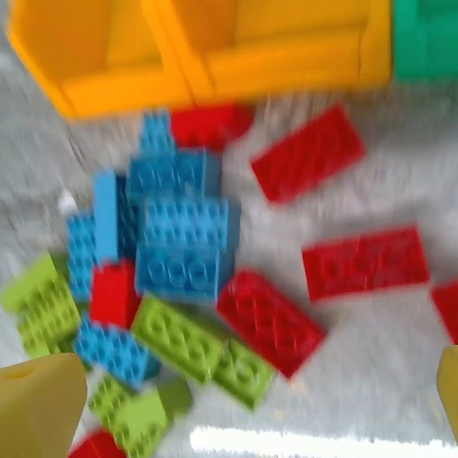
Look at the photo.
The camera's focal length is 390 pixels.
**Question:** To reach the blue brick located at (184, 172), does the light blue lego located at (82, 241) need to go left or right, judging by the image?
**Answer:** right

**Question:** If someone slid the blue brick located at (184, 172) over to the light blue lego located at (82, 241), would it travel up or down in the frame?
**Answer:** down

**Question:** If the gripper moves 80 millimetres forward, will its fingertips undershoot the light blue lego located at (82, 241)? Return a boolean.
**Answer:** true

